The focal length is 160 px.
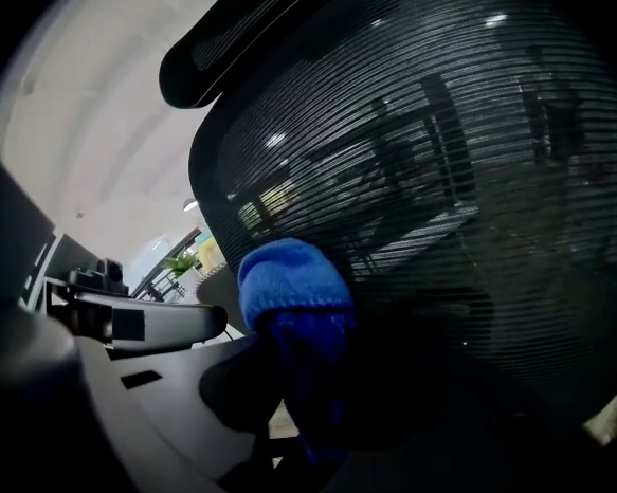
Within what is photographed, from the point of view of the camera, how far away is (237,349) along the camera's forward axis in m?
0.06

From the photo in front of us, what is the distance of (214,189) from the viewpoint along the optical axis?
0.19m

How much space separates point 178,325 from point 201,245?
41.0cm

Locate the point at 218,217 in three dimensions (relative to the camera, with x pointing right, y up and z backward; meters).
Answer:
(-0.119, 0.039, -0.197)

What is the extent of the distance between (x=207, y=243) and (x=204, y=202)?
0.892 ft

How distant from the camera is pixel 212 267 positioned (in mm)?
400

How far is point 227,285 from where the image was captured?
31.2 centimetres

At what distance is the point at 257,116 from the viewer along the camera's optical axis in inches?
4.97

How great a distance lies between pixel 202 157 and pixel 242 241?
0.14m

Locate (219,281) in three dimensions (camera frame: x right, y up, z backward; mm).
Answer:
(-189, -74, -313)

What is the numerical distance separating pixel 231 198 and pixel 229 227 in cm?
3.8

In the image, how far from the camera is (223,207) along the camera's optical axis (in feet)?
0.61

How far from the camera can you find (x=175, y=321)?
8.2cm

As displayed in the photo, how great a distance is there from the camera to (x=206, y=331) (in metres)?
0.09

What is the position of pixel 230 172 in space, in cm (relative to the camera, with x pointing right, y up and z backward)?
(-9.0, 8.4, -16.5)

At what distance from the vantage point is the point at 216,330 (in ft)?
0.32
